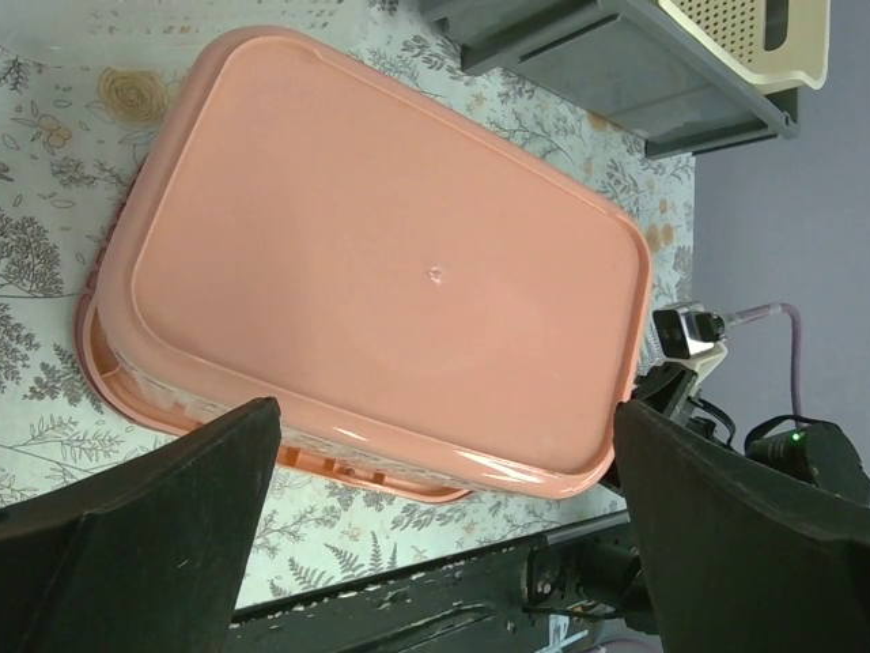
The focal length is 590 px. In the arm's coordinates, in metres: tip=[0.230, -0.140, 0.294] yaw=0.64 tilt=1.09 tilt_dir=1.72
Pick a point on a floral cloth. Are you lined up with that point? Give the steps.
Floral cloth: at (14, 139)
Spot straight below the gripper: (288, 387)
Error right in the image ≈ -0.067 m
Error up in the image ≈ 0.128 m
Image right, in the arm's axes = (cos(yaw), sin(yaw)) = (cos(0.64), sin(0.64)) = (0.802, 0.597)
Image up, in the arm's axes = (-sin(yaw), cos(yaw)) = (-0.597, 0.802)
Move = error right * image right + error up * image up = -0.067 * (0.802, 0.597) + 0.128 * (-0.597, 0.802) = (-0.130, 0.063) m
New position = tip + move = (0.230, -0.140) + (-0.130, 0.063) = (0.100, -0.077) m
Distance to move = sqrt((-0.130)^2 + 0.063^2) = 0.144 m
Lined up (within 0.02 m)? 0.144 >= 0.02, so no
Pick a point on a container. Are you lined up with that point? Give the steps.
Container: at (362, 268)
Spot straight below the gripper: (288, 387)
Error right in the image ≈ 0.030 m
Error up in the image ≈ 0.047 m
Image right, in the arm's axes = (cos(yaw), sin(yaw)) = (cos(0.64), sin(0.64)) = (0.802, 0.597)
Image up, in the arm's axes = (-sin(yaw), cos(yaw)) = (-0.597, 0.802)
Move = error right * image right + error up * image up = 0.030 * (0.802, 0.597) + 0.047 * (-0.597, 0.802) = (-0.004, 0.056) m
New position = tip + move = (0.230, -0.140) + (-0.004, 0.056) = (0.226, -0.084) m
Distance to move = sqrt((-0.004)^2 + 0.056^2) = 0.056 m
Lined up (within 0.02 m)? 0.056 >= 0.02, so no
